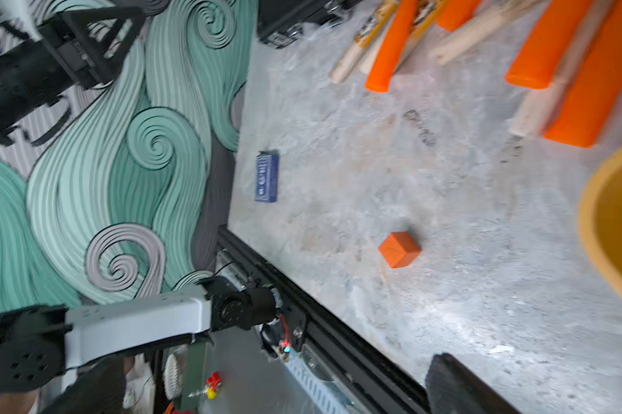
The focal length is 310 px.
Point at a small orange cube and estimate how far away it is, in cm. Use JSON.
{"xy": [400, 250], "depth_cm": 35.2}
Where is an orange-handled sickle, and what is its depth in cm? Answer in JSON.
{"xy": [534, 67], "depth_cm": 24.2}
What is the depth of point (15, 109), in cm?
33.2
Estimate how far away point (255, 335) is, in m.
0.660
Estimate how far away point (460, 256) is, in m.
0.327
